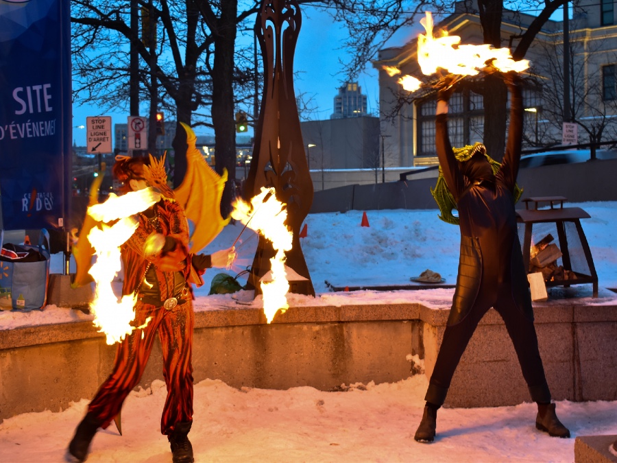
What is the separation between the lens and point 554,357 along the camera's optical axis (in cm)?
603

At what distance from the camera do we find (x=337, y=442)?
17.0ft

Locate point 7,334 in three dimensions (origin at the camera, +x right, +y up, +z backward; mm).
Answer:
(-2176, -743, -5415)

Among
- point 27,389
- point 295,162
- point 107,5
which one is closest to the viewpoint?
point 27,389

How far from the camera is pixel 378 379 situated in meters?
6.53

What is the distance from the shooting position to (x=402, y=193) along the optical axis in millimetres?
24946

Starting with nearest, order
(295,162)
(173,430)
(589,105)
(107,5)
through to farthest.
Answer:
(173,430)
(295,162)
(107,5)
(589,105)

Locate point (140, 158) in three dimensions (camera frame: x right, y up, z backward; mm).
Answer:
(-1104, 483, -4929)

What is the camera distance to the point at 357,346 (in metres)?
6.49

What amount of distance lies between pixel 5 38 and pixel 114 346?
8.78ft

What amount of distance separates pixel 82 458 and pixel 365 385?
2.60 meters

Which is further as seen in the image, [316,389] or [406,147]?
[406,147]

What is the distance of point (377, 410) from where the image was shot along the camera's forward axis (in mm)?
6001

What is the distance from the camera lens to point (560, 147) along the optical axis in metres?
21.3

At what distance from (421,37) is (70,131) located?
325 centimetres

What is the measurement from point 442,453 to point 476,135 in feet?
115

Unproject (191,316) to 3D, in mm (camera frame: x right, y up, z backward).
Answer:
(-761, -553, -4866)

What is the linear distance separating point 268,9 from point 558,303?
362cm

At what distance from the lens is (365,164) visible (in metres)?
46.3

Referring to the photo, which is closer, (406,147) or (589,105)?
(589,105)

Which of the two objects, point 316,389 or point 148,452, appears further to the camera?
point 316,389

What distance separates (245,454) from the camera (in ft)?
16.1

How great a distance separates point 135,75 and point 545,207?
11.4 metres
